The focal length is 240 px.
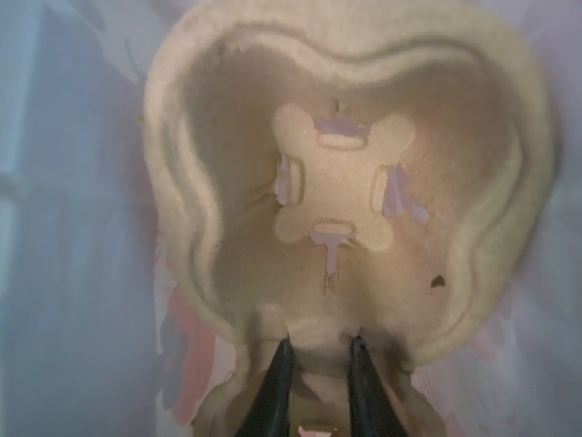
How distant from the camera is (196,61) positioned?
0.064 metres

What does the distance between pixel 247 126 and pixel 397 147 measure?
0.190 ft

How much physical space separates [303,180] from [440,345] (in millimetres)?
79

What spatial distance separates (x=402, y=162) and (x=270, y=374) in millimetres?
86

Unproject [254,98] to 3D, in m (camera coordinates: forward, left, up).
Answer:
(0.080, 0.011, 0.037)

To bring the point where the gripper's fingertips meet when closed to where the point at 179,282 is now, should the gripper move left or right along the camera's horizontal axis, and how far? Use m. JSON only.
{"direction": "left", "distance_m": 0.050}

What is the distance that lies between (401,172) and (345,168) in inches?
1.03

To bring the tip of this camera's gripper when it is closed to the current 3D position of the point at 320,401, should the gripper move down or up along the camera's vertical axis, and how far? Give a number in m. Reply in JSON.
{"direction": "down", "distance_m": 0.017}

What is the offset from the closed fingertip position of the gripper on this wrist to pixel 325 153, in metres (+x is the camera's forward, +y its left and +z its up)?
(0.002, -0.005, 0.073)

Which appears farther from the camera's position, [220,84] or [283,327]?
[283,327]

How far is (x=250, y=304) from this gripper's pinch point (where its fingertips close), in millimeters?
30

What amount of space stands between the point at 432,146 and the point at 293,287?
0.075 metres

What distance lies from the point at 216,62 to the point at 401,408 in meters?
0.115

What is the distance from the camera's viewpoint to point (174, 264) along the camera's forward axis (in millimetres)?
92

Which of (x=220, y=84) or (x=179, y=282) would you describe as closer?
(x=220, y=84)

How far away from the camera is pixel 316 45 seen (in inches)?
2.36

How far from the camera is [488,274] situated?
0.072 metres

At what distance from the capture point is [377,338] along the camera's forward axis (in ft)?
0.302

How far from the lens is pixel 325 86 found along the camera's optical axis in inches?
2.67

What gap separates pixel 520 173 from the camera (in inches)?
2.29

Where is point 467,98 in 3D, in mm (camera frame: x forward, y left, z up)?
(61, -48, 31)

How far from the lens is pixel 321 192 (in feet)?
0.348

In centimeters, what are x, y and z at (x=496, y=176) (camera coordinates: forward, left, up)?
(6.3, -5.8, 1.1)

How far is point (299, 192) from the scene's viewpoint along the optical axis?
0.358 ft
